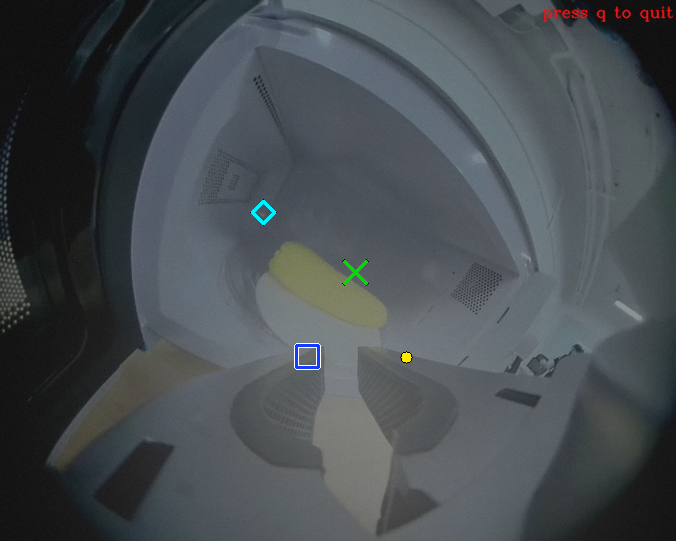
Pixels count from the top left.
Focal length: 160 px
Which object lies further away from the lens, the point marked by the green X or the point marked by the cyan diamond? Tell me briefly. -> The point marked by the green X lies farther out.
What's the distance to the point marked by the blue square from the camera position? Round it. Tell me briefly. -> It's about 9 centimeters away.
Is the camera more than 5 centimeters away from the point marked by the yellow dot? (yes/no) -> yes
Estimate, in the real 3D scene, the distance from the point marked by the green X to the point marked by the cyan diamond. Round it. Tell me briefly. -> Best guess: 21 centimeters.
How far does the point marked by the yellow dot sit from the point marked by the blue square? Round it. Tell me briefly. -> Roughly 6 centimeters in a straight line.
